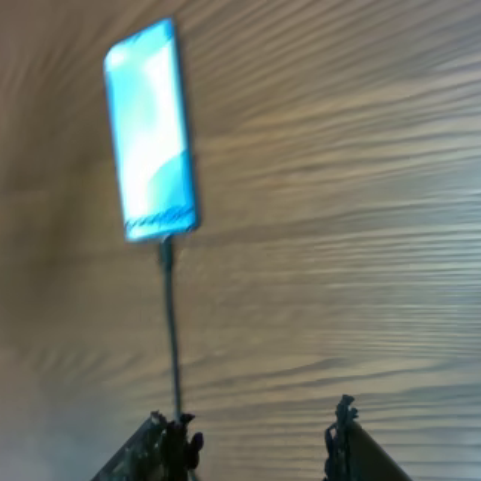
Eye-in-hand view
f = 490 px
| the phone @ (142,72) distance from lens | 37.1 cm |
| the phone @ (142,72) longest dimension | 15.7 cm |
